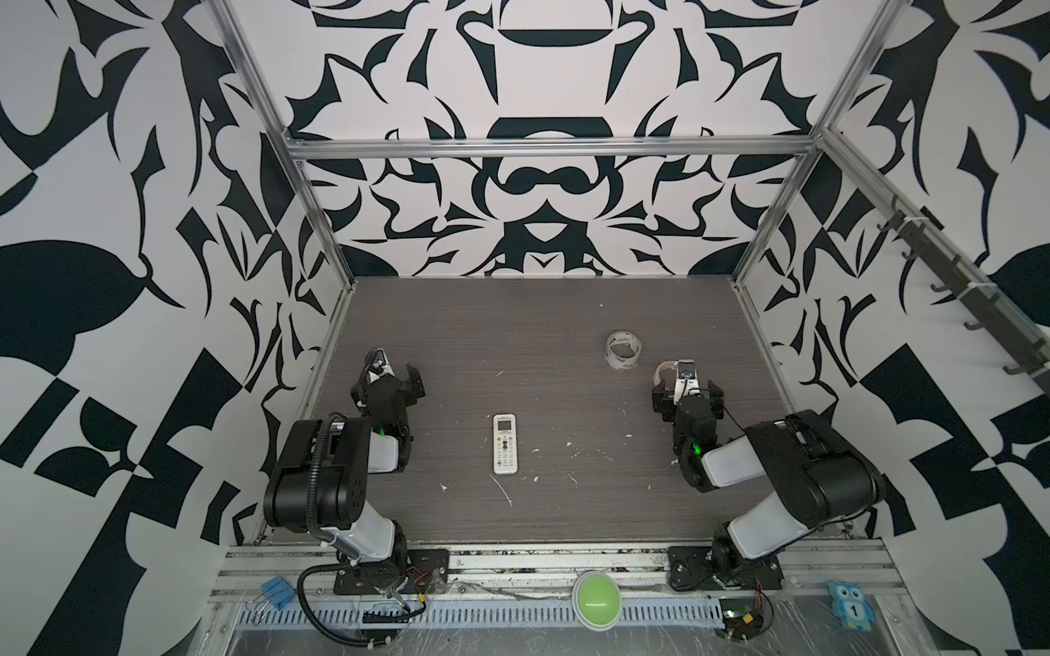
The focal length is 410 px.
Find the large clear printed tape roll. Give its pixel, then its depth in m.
(617, 362), 1.008 m
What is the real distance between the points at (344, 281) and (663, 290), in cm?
96.4
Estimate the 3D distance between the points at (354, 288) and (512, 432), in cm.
67.1
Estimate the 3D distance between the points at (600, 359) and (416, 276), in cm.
60.9
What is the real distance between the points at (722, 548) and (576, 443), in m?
0.334
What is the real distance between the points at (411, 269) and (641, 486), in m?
0.864
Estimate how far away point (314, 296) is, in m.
1.104
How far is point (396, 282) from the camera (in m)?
1.253
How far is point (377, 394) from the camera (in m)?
0.726
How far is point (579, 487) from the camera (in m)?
0.857
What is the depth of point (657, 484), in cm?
85.7
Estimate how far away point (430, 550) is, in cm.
77.5
